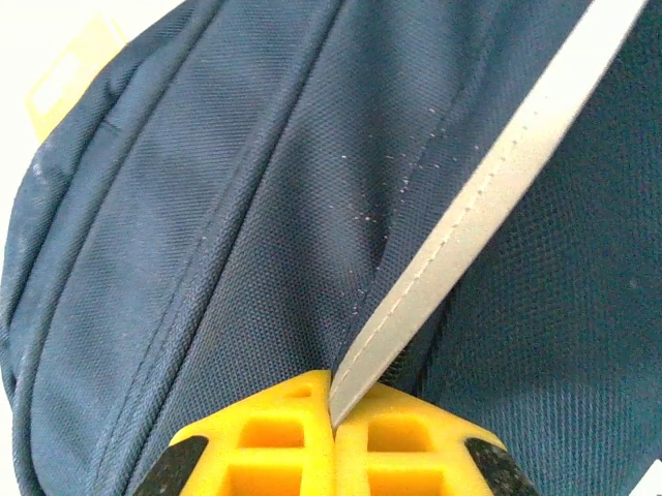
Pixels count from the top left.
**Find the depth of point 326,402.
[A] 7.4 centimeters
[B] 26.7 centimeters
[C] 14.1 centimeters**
[A]

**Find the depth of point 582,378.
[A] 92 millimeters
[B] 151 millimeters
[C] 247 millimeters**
[A]

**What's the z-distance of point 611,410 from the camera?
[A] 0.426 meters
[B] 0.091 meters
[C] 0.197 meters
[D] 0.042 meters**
[B]

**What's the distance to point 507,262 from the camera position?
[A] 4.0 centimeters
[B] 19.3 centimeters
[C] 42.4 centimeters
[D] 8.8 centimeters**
[D]

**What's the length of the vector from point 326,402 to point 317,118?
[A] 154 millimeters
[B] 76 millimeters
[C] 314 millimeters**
[B]

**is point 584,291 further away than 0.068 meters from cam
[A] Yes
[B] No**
[A]

